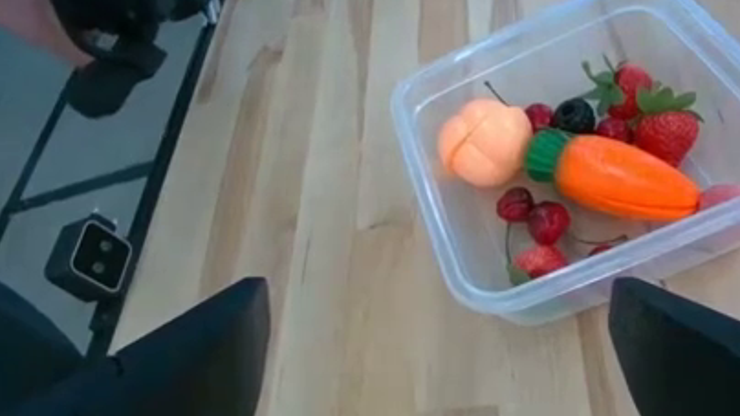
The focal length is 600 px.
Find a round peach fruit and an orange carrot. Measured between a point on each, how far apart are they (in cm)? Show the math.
Round peach fruit: pixel (480, 142), depth ≈ 33.7 cm
Orange carrot: pixel (623, 178), depth ≈ 29.8 cm
Offset in the image plane ≈ 7.0 cm
Depth offset = 33.7 - 29.8 = 3.9 cm
Distance = sqrt(offset in the image plane^2 + depth offset^2) = sqrt(7.0^2 + 3.9^2) = 8.0 cm
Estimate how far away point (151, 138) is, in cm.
57.3
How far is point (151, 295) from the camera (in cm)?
42.6
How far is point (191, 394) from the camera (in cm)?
7.2
